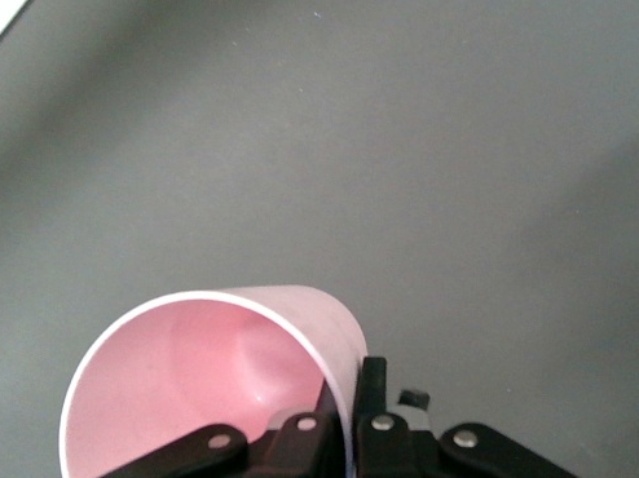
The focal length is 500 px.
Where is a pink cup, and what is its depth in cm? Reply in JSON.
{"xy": [190, 361], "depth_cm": 17.6}
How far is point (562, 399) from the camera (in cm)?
59.2
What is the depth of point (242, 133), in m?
0.587
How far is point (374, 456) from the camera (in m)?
0.106
